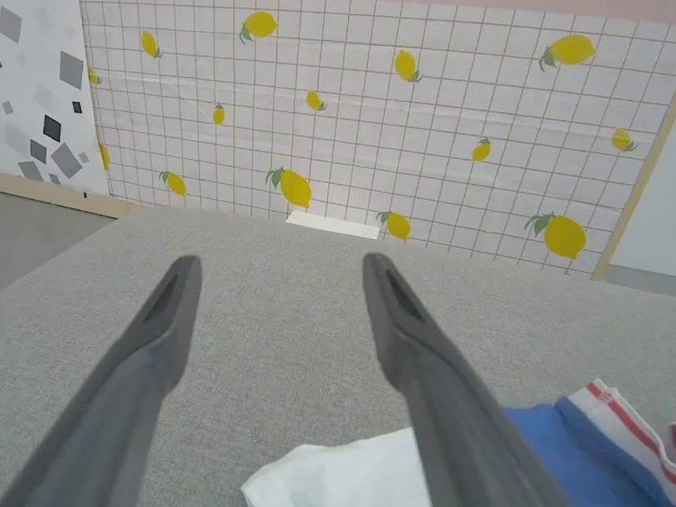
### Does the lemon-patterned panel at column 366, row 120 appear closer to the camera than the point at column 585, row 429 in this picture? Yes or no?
No.

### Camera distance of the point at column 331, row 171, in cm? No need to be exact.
97 centimeters.

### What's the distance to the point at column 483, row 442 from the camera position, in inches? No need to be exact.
3 inches.

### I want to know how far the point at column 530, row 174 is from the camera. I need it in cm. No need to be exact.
90 centimeters.

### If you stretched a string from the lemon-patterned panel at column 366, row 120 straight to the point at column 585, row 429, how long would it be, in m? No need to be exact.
0.76 meters.

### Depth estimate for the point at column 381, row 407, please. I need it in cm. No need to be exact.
27 centimeters.

